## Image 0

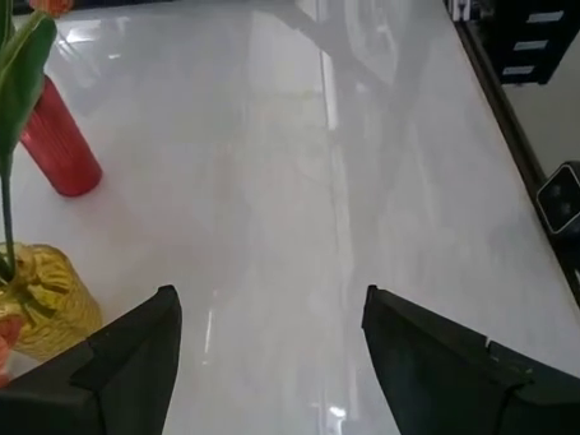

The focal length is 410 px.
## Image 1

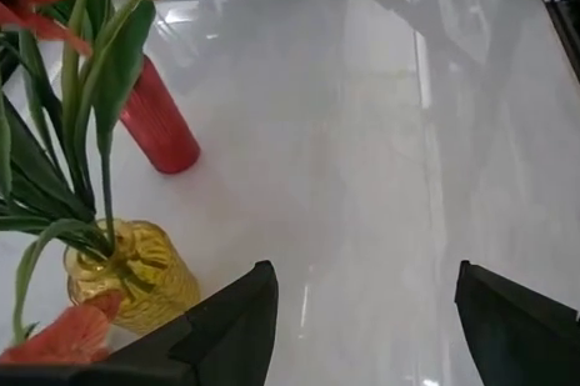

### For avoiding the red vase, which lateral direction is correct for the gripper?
right

